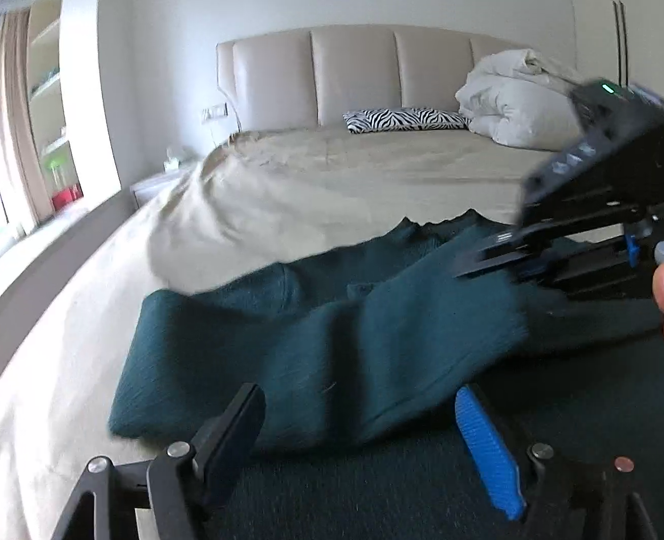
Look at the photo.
Depth to the point at (292, 108), please. Answer in cm. Roughly is fine.
Answer:
164 centimeters
Could you check if the point at (104, 366) is closer to the camera than 20 centimeters? Answer yes or no.
Answer:
no
what is distance of the point at (190, 254) to the camera
Answer in cm. Roughly is fine.
Answer:
41 centimeters
I'm checking: the point at (402, 208) further than 40 centimeters from the camera? Answer yes or no.
Answer:
yes
Can you tell me which is farther away, the point at (385, 51) or the point at (323, 514)?
Answer:
the point at (385, 51)
Can you measure the point at (323, 514) to the point at (398, 130)? Answer in cm. Roughly is fine.
Answer:
152 centimeters
How far from the camera would you say the point at (398, 130) is? Answer in cm. Roughly is fine.
Answer:
138 centimeters
